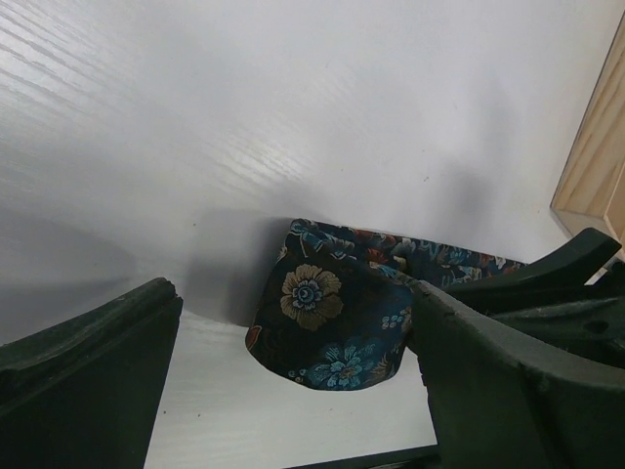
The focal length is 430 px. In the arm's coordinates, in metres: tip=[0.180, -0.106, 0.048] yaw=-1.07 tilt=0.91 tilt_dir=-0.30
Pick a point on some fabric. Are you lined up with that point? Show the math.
Fabric: pixel (327, 332)
Going straight down, the gripper lands at: (227, 255)
Gap right in the image ≈ 0.015 m
Gap up in the image ≈ -0.023 m
Image right, in the arm's axes = (cos(yaw), sin(yaw)) = (cos(-1.07), sin(-1.07)) = (0.480, -0.877)
Image up, in the arm's axes = (-sin(yaw), cos(yaw)) = (0.877, 0.480)
Move = gap right * image right + gap up * image up = 0.015 * (0.480, -0.877) + (-0.023) * (0.877, 0.480) = (-0.013, -0.024) m
Goal = tip + move = (0.180, -0.106) + (-0.013, -0.024) = (0.167, -0.130) m
Distance to move = sqrt((-0.013)^2 + (-0.024)^2) = 0.027 m
Lined up (within 0.02 m)? 0.027 >= 0.02, so no
